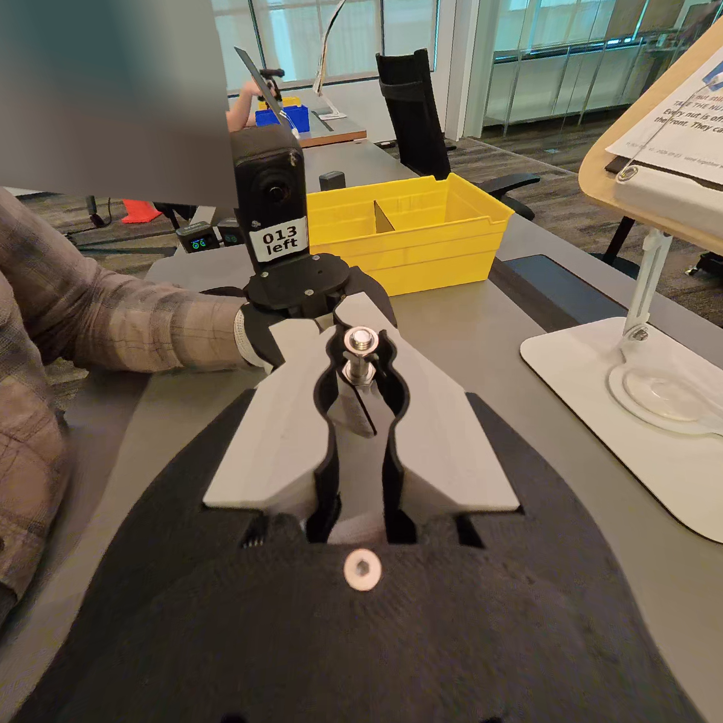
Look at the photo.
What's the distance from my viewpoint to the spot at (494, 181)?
1126 mm

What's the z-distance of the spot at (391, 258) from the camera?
408 mm

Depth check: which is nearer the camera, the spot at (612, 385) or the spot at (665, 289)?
the spot at (612, 385)

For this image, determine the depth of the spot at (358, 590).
48 mm

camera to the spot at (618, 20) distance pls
3867 mm

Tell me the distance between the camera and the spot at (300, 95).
3997 mm

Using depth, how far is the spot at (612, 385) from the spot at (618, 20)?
6399 mm

